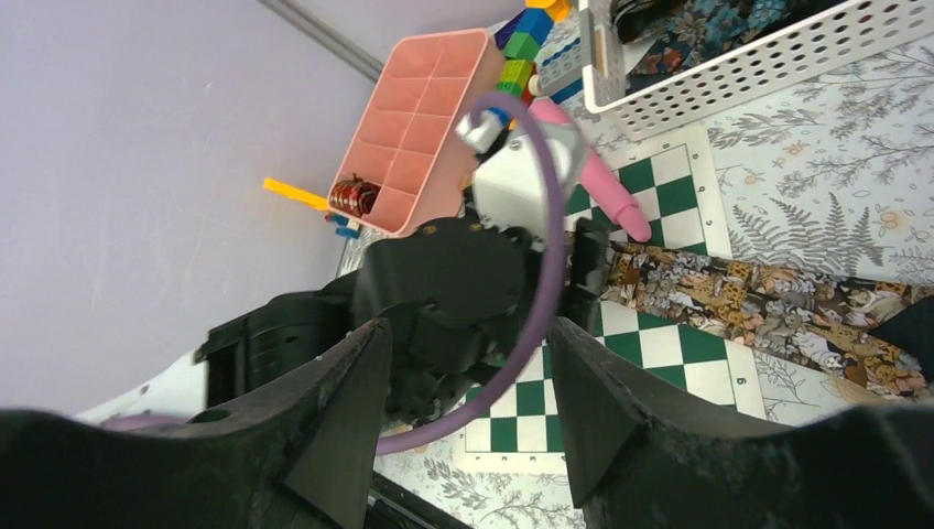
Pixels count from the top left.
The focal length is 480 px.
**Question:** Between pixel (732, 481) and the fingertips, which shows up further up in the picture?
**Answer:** the fingertips

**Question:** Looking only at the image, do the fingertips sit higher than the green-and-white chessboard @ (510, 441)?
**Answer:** yes

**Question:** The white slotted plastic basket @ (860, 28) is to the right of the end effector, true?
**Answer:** yes

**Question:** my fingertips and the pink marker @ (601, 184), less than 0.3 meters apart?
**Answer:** no

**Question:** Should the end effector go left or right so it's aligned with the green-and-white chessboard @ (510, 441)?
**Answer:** right

